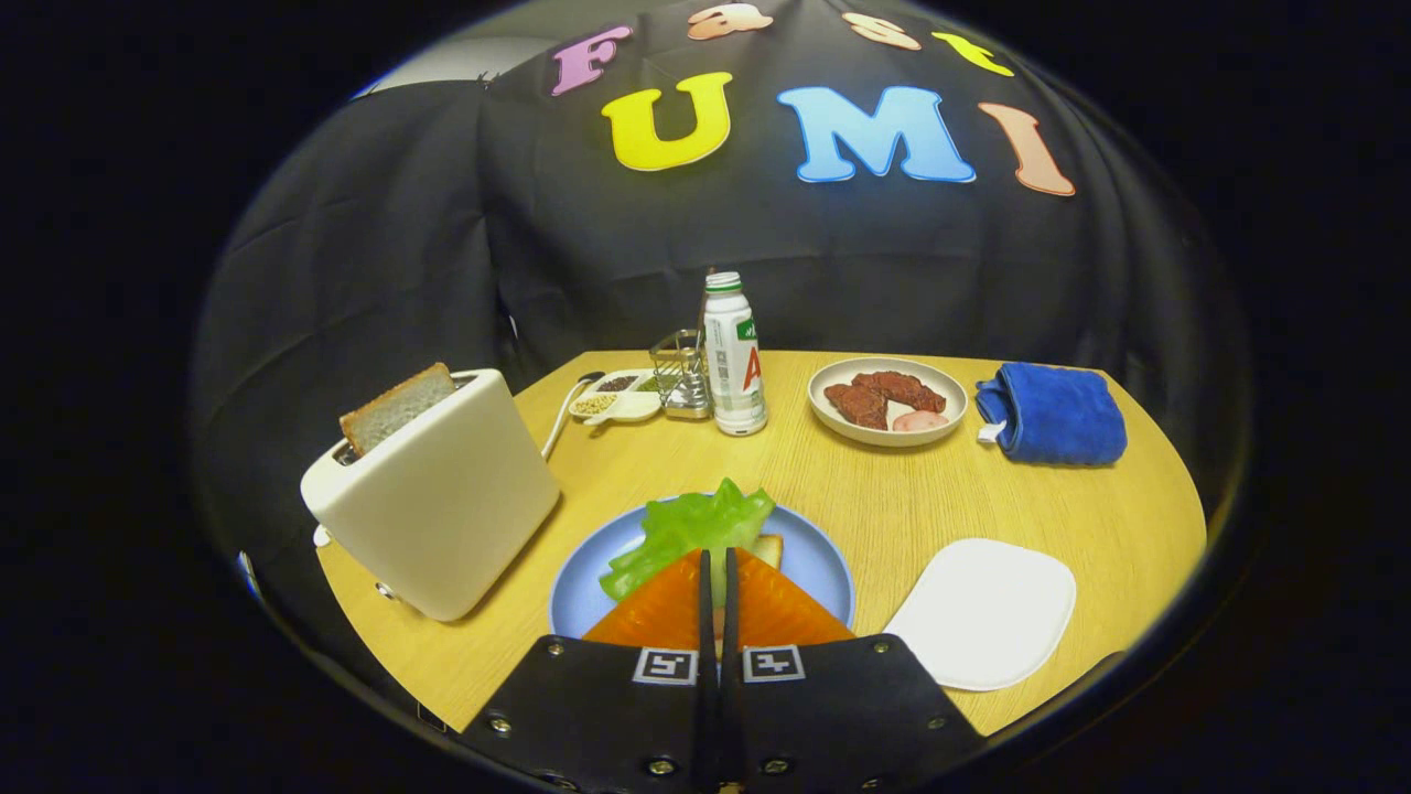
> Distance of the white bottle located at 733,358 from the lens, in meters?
0.386 m
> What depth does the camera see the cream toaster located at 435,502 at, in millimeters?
197 mm
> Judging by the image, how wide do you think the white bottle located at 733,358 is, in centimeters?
6.0 cm
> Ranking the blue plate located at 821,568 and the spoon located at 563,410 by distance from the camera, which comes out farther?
The spoon
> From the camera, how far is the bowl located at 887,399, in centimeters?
44.5 cm
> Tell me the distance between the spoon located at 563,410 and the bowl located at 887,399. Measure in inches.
18.2 in
